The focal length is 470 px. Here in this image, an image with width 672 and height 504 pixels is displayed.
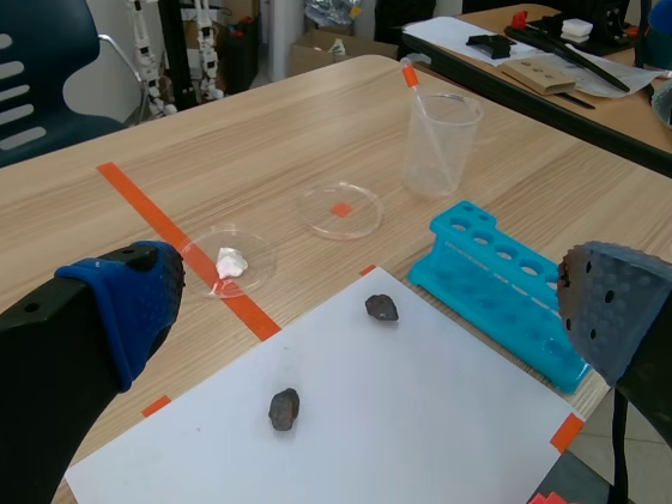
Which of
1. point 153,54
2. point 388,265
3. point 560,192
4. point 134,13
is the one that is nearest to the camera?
point 388,265

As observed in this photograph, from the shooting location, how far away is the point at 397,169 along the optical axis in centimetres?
58.5

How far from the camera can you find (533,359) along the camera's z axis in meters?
0.372

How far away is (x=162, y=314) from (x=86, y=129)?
1.230 meters

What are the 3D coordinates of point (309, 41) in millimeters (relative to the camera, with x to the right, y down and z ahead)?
(-138, -1100, 2471)

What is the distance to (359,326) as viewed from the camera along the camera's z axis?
397mm

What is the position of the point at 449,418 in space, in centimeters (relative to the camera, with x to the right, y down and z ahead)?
(8.3, 12.1, 34.0)

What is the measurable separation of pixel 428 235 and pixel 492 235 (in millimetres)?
114

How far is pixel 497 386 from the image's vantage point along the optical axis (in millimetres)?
363

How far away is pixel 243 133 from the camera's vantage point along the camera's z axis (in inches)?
24.55

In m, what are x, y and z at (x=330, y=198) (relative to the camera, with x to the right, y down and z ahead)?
(-0.007, -0.060, 0.527)

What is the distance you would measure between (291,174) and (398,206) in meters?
0.132

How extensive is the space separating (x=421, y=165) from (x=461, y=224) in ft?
0.456

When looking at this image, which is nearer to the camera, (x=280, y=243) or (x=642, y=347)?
(x=642, y=347)

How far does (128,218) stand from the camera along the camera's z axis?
18.88 inches

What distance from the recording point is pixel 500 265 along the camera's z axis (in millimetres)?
360

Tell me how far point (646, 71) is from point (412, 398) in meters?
0.886

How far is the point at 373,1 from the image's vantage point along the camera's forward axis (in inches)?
96.64

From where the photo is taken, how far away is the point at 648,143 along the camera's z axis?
692 mm

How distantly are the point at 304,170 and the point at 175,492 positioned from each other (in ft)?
1.246

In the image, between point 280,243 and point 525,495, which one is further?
point 280,243

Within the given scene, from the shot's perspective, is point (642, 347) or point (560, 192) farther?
point (560, 192)

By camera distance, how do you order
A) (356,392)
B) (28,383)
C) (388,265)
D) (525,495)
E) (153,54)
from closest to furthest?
(28,383) < (525,495) < (356,392) < (388,265) < (153,54)
